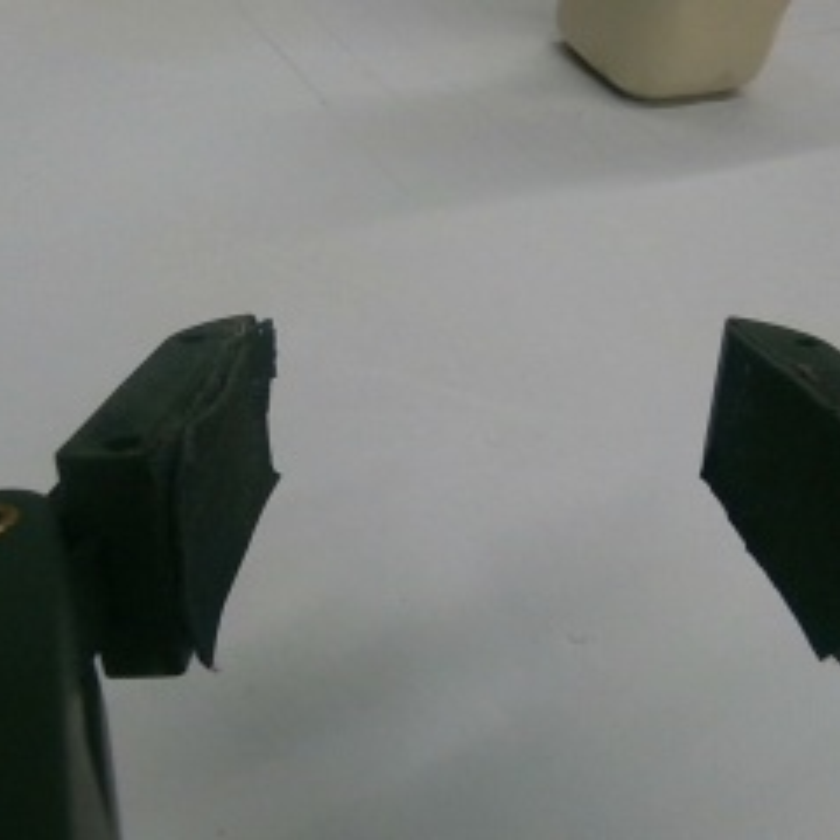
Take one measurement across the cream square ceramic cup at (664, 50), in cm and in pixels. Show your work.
True size ≈ 8.4 cm
Endpoints: (575, 50), (768, 50)
Apparent size = 768 − 575 = 193 px
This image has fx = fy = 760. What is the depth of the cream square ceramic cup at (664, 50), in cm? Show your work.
Distance from the camera = focal length × true size ÷ apparent size = 760 × 8.4 ÷ 193 = 33.1 cm
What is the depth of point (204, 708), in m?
0.143
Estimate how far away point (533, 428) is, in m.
0.202
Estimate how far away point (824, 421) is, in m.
0.085
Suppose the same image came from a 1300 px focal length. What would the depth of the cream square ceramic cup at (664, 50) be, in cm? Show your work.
Distance from the camera = focal length × true size ÷ apparent size = 1300 × 8.4 ÷ 193 = 56.6 cm
